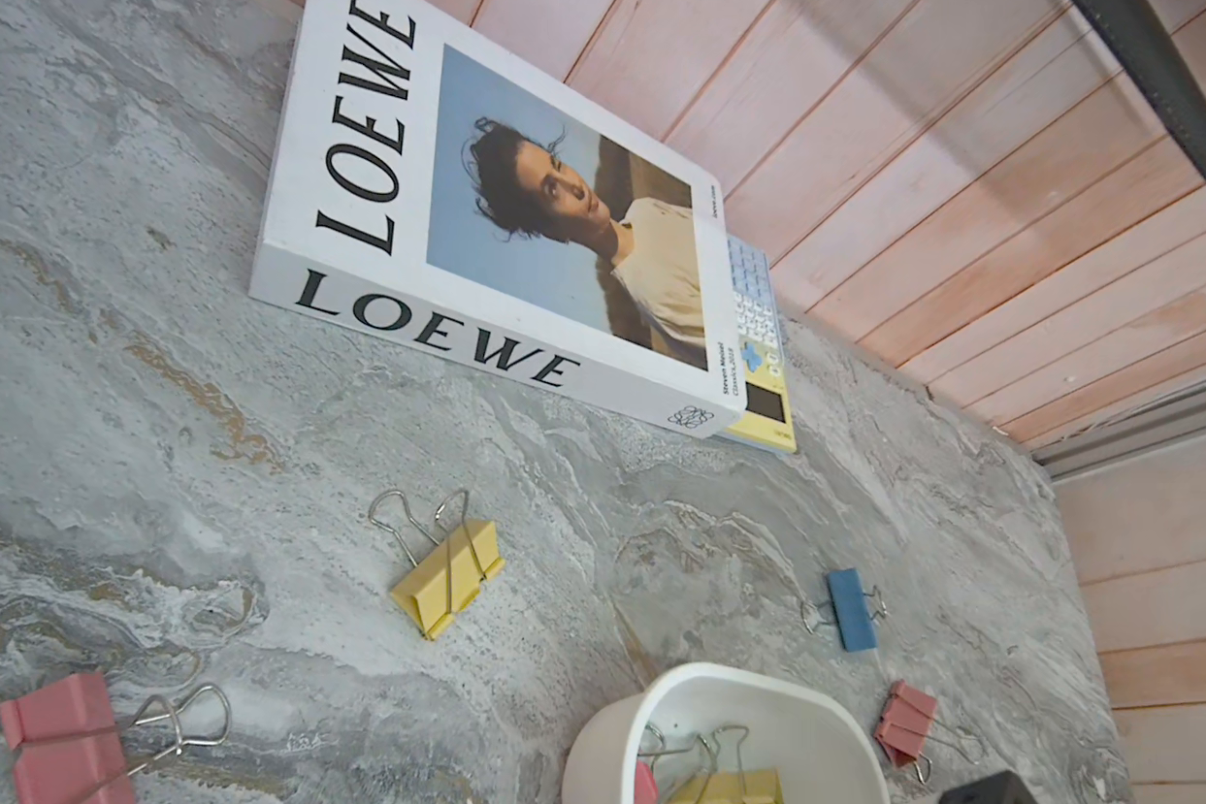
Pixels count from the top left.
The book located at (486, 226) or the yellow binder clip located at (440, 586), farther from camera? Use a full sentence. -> Out of the book located at (486, 226) and the yellow binder clip located at (440, 586), the one further from the camera is the book.
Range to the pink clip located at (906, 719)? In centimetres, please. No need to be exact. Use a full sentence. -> The pink clip located at (906, 719) lies at roughly 43 centimetres from the camera.
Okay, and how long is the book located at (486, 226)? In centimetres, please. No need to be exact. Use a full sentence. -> The real-world length of the book located at (486, 226) comes to approximately 26 centimetres.
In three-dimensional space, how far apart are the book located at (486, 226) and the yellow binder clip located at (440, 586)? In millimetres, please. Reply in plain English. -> Straight-line distance, the book located at (486, 226) to the yellow binder clip located at (440, 586): 164 millimetres.
